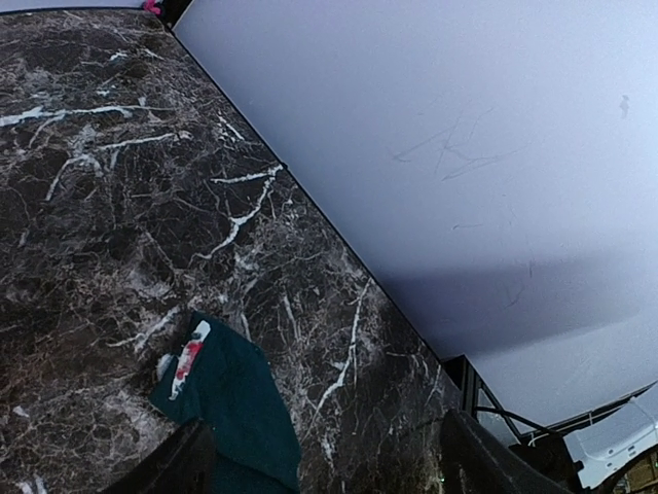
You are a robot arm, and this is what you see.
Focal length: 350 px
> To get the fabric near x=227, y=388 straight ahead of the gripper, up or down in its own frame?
down
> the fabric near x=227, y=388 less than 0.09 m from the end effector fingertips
no
